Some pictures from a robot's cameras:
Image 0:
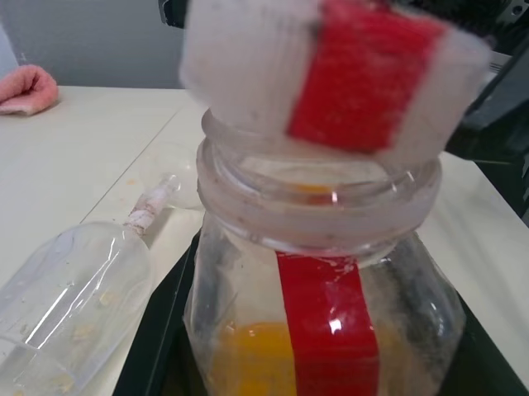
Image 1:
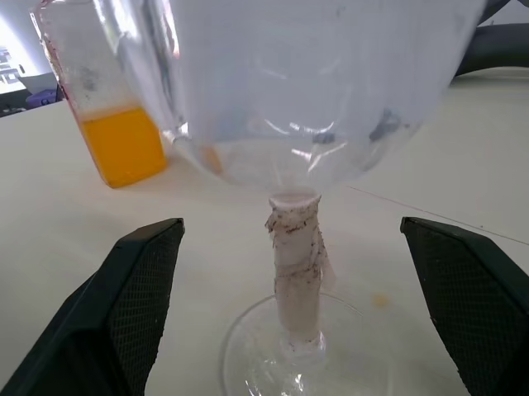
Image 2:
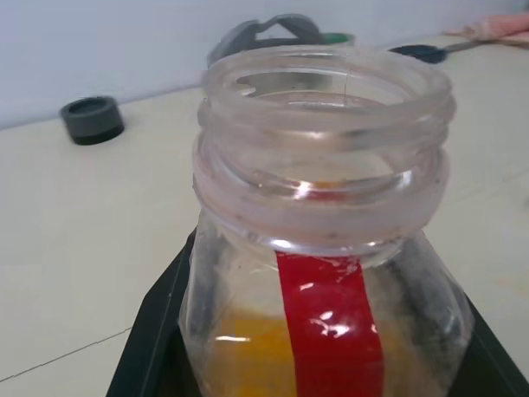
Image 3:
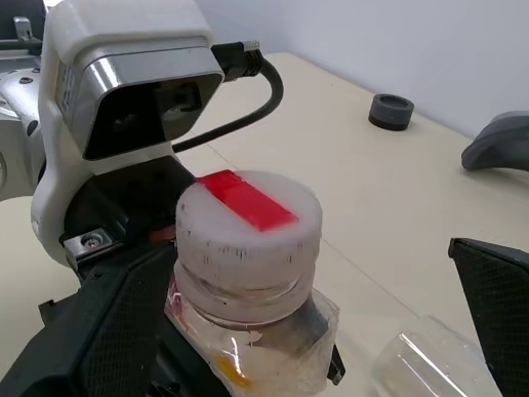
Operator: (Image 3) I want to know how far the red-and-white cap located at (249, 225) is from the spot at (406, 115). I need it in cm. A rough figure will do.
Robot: 59
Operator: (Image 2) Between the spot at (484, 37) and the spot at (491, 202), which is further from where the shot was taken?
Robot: spot at (484, 37)
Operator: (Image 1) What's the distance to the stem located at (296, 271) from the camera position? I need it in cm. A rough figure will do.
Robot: 9
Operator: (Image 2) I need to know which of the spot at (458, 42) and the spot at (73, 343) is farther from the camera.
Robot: spot at (458, 42)
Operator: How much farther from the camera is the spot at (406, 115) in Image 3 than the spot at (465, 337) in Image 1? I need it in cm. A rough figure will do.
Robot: 56
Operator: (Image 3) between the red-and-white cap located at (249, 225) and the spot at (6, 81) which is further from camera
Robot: spot at (6, 81)
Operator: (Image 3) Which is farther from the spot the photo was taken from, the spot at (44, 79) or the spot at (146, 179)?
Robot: spot at (146, 179)
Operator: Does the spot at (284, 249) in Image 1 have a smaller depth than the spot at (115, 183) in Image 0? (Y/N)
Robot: Y
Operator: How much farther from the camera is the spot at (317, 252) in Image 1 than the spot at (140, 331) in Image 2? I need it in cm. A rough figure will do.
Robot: 3
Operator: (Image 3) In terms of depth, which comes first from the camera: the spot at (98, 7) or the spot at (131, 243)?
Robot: spot at (98, 7)
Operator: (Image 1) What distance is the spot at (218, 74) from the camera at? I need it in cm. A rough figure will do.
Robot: 6
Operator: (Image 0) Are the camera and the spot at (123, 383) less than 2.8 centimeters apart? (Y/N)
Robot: N
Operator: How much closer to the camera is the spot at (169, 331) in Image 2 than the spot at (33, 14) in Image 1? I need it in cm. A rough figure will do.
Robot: 15
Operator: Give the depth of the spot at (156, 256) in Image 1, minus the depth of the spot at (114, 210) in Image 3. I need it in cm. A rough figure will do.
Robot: -6
